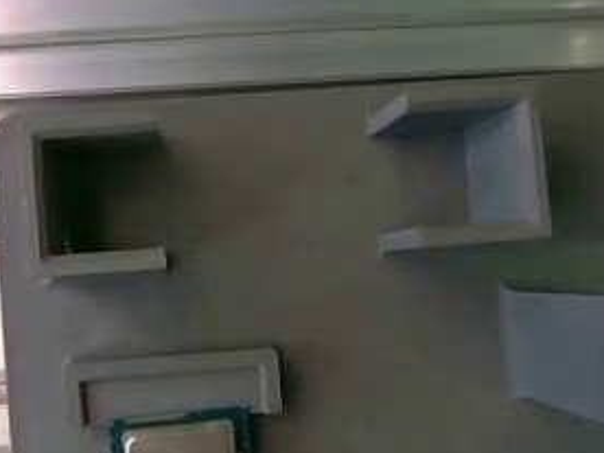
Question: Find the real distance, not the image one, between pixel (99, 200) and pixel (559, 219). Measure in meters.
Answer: 0.133 m

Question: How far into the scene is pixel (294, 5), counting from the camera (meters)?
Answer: 0.259 m

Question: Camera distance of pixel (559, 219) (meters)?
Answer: 0.262 m

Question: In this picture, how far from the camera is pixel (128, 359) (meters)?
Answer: 0.233 m

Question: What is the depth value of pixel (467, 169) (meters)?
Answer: 0.257 m

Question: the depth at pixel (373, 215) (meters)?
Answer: 0.253 m

